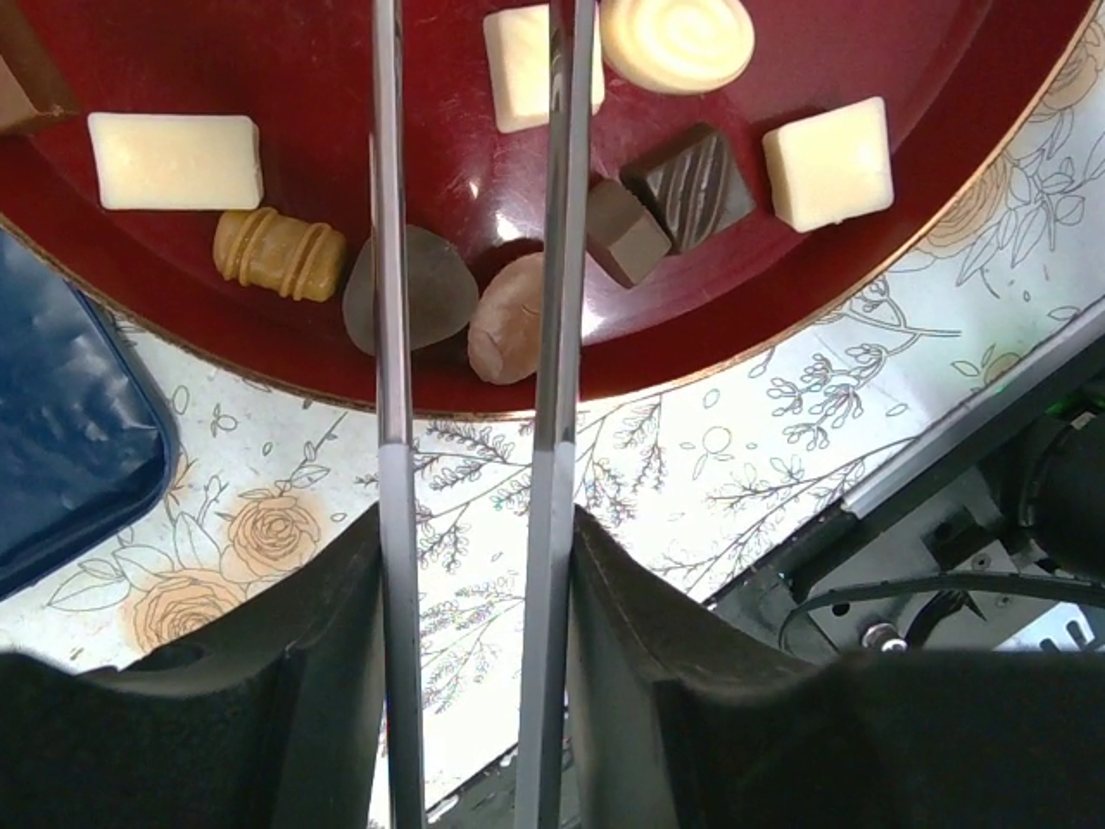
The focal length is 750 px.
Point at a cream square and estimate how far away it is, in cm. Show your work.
Location: (829, 171)
Edge pixels: (817, 115), (847, 218)
Apparent span = sqrt((847 - 817)^2 + (218 - 115)^2) = 107 px
Actual span ≈ 2.7 cm
Depth = focal length * actual span / apparent span = 750 * 2.7 / 107 = 18.9 cm
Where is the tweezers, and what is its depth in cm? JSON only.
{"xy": [403, 759], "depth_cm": 11.9}
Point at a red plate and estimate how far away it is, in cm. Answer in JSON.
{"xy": [265, 59], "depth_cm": 18.0}
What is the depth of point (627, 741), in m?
0.076
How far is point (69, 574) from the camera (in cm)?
22.3
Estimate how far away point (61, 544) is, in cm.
21.7
